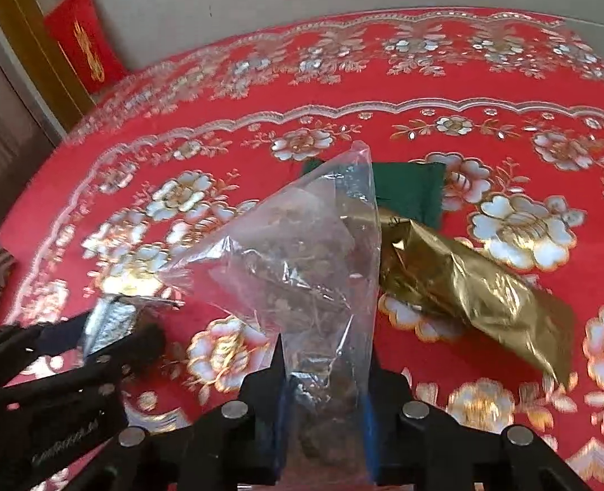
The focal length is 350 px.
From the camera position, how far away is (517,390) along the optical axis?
119mm

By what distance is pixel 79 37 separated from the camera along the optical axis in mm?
543

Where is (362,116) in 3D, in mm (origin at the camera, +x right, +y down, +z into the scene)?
(48, -105, 265)

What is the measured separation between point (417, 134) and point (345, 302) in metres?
0.172

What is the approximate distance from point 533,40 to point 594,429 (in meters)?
0.421

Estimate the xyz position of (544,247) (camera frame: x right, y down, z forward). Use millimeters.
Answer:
(131, 0, 153)

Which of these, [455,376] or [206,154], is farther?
[206,154]

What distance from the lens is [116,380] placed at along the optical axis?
0.430 feet

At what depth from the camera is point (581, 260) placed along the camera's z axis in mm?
141

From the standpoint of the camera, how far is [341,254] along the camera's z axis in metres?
0.114

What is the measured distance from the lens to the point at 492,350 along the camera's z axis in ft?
0.438

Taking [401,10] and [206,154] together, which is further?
[401,10]

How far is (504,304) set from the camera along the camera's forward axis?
0.111 metres

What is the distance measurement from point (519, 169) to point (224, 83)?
0.346m

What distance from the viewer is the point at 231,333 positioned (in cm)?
17.8

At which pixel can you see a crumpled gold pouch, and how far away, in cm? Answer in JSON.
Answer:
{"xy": [473, 300], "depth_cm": 11.8}

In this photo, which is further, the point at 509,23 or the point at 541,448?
the point at 509,23

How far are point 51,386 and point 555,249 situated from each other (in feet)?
0.831

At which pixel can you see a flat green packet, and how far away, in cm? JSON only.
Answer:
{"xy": [410, 191], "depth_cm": 19.4}
